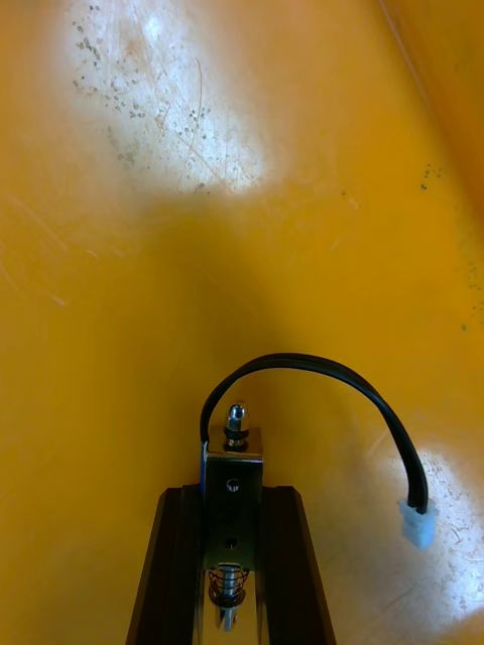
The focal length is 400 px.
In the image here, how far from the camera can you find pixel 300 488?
0.350ft

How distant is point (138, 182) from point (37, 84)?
30 mm

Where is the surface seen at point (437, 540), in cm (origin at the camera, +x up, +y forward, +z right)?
(-6.5, 11.2, 5.9)

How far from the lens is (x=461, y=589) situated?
0.12 m

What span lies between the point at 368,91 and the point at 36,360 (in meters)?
0.10

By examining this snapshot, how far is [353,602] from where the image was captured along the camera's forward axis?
0.371 feet

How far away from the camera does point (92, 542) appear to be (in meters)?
0.10

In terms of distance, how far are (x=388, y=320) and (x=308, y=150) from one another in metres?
0.05

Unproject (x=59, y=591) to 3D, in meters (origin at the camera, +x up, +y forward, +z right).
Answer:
(-0.076, 0.106, -0.047)

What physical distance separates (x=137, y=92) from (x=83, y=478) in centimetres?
9.5

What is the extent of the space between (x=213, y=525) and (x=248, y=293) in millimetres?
56

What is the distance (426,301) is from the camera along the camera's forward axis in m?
0.10

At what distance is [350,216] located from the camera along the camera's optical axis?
96 mm

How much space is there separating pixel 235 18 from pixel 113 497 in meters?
0.12

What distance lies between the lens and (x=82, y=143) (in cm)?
9.0

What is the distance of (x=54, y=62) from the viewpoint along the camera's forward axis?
8.7 centimetres

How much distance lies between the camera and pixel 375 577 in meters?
0.11

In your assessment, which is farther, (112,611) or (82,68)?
(112,611)

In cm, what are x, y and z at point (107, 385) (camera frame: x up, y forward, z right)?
(-1.8, 9.8, -3.1)
